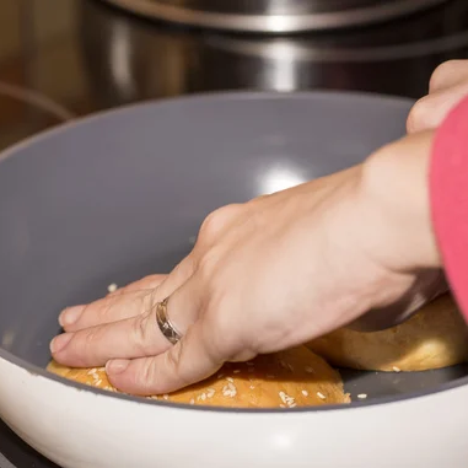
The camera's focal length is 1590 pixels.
Operator: Identify the one closer to the camera: the spot at (261, 318) or the golden brown bun near (247, 383).
Robot: spot at (261, 318)
Operator: Identify the one closer to the camera: the silver ring near (166, 323) or the spot at (324, 226).
Robot: spot at (324, 226)
Operator: What's the camera depth reading for the spot at (414, 370)? (Unit: centimeters) Round it.
Robot: 74
Operator: Depth of the spot at (103, 283) from the viewer? (Unit: centimeters) Round it.
Robot: 79
Operator: What distance is there between the golden brown bun near (247, 383) and the silver ring near (166, 323)? (Unit: centimeters) Round it.
Robot: 5
